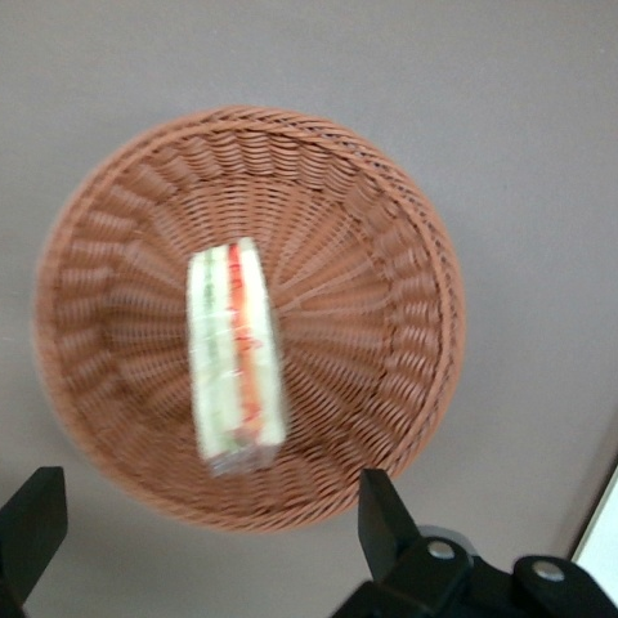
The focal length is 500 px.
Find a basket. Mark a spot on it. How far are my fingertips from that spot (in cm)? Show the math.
Where the fingertips would meet: pixel (216, 475), depth ~ 16.3 cm
Basket: pixel (354, 245), depth ~ 37.4 cm
Forward = object depth - fingertip depth = 37.4 - 16.3 = 21.1 cm
Right of the fingertips ~ 8.8 cm
Down from the fingertips ~ -10.5 cm
Straight-line distance = sqrt(forward**2 + right**2 + down**2) = sqrt(21.1**2 + 8.8**2 + (-10.5)**2) = 25.2 cm
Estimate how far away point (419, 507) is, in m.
0.411
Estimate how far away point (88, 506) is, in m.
0.423
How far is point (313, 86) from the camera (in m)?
0.366
